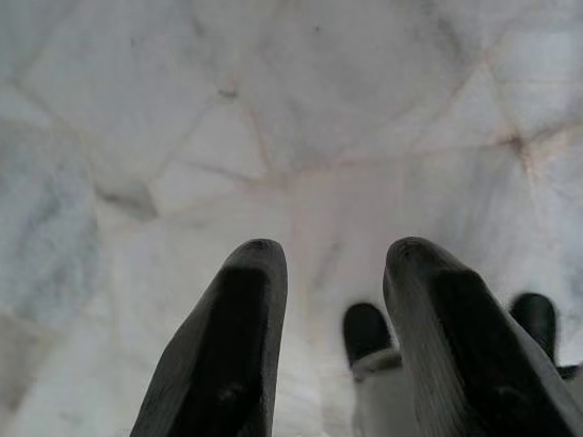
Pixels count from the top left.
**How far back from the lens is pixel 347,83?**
Approximately 715 mm.

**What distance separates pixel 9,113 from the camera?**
It's about 852 mm away.

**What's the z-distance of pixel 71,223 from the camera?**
Depth: 767 mm.

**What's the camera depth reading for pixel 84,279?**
I'd estimate 752 mm.

